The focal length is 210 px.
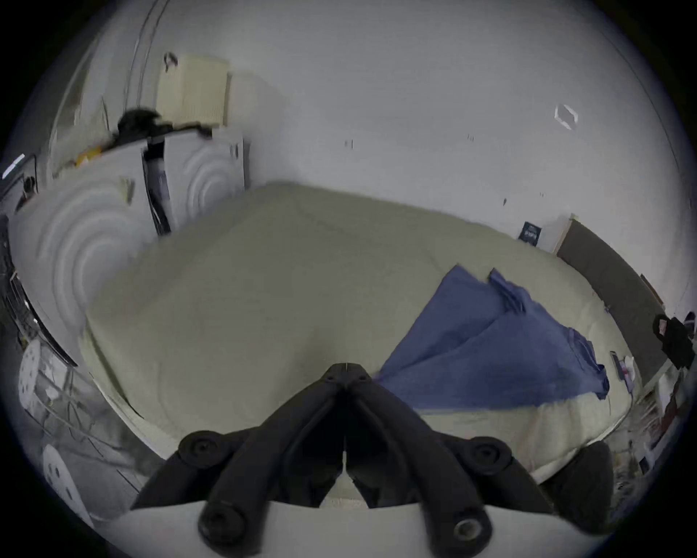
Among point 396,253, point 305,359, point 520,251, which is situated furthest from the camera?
point 520,251

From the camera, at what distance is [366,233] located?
0.61m

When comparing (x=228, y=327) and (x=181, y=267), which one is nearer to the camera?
(x=228, y=327)

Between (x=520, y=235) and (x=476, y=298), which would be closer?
(x=476, y=298)

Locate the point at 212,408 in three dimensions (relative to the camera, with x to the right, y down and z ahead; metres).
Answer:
(-0.173, 0.163, 0.189)

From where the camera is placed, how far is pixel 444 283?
0.45 m

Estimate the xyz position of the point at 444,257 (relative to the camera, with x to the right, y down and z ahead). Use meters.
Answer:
(0.282, -0.066, 0.569)

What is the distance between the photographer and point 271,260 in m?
0.45

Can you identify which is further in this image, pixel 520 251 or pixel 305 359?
pixel 520 251

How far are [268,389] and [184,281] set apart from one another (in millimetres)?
313

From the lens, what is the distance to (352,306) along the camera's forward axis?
367 mm

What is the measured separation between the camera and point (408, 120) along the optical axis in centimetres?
82.3

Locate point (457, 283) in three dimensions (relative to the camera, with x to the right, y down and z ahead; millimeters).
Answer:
(261, 9, 455)

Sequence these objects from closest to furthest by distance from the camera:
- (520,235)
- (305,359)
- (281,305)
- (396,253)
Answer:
(305,359), (281,305), (396,253), (520,235)

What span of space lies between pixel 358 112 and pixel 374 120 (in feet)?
0.31

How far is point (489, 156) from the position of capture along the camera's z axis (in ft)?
2.72

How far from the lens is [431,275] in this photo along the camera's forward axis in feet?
1.57

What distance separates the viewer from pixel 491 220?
1.04m

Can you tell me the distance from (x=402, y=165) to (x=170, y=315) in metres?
1.15

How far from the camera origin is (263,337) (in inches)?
11.40

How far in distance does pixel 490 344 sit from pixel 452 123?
1079mm

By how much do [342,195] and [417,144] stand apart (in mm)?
495

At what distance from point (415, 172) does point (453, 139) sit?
293mm
